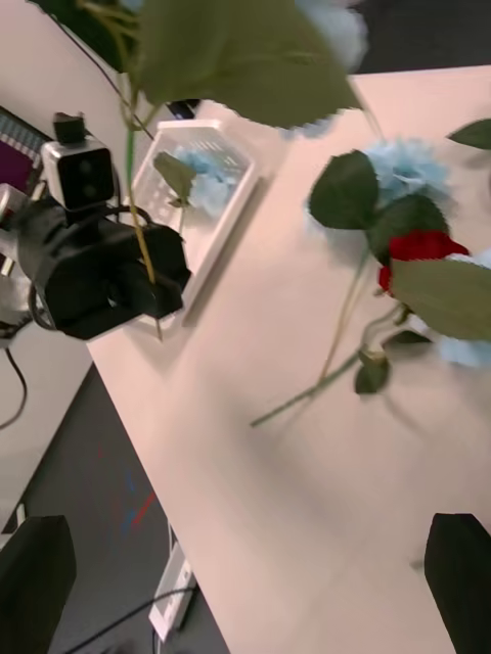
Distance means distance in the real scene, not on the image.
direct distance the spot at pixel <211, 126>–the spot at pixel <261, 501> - 56.8 cm
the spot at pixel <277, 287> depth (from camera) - 58.9 cm
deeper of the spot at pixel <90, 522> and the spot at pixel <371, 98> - The spot at pixel <90, 522>
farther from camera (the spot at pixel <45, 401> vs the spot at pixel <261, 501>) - The spot at pixel <45, 401>
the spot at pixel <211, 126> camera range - 64.8 cm
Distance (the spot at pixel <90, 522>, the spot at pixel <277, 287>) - 209.6 cm
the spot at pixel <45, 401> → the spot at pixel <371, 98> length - 259.4 cm
